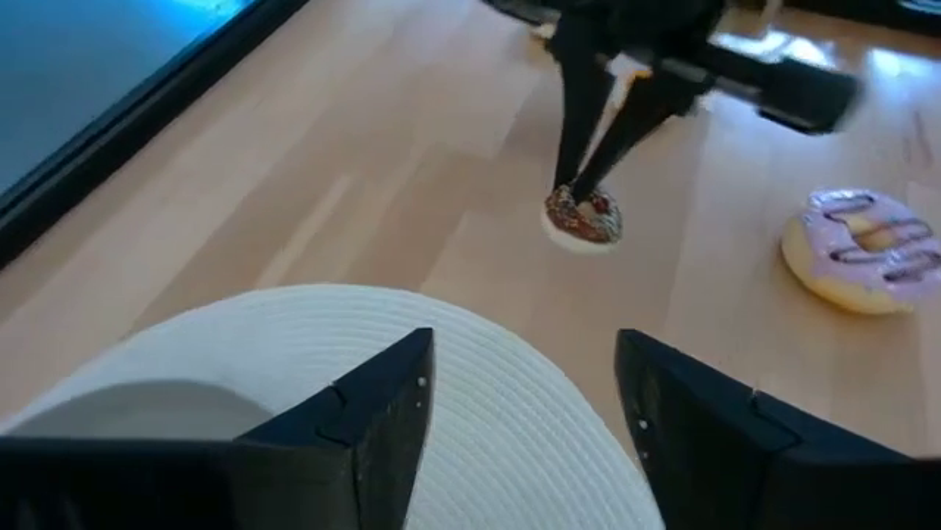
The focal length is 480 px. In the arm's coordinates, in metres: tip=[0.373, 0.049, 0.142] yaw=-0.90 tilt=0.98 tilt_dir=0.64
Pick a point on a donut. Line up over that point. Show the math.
Donut: at (584, 218)
Going straight down, the gripper lands at: (483, 485)
Gap right in the image ≈ 0.050 m
Gap up in the image ≈ 0.118 m
Image right, in the arm's axes = (cos(yaw), sin(yaw)) = (cos(-0.90), sin(-0.90)) = (0.622, -0.783)
Image up, in the arm's axes = (-sin(yaw), cos(yaw)) = (0.783, 0.622)
Move = gap right × image right + gap up × image up = 0.050 × (0.622, -0.783) + 0.118 × (0.783, 0.622) = (0.123, 0.034) m
Goal = tip + move = (0.373, 0.049) + (0.123, 0.034) = (0.496, 0.083) m
Distance to move = √(0.123² + 0.034²) = 0.128 m
Already lined up (within 0.02 m)? 0.128 ≥ 0.02, so no
